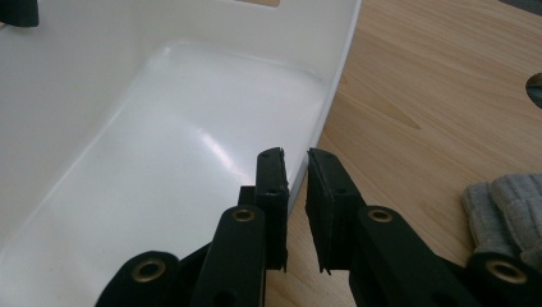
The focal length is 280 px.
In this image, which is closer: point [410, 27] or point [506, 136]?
Point [506, 136].
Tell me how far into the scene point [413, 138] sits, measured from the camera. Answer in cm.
21.6cm.
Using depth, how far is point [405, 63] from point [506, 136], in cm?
10.0cm.
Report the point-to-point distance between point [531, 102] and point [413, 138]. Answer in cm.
10.3cm.
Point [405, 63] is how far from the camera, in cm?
25.4cm.
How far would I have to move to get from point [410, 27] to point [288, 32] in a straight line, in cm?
13.3cm.
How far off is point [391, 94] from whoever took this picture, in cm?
23.9cm.
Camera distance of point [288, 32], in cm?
23.8cm.
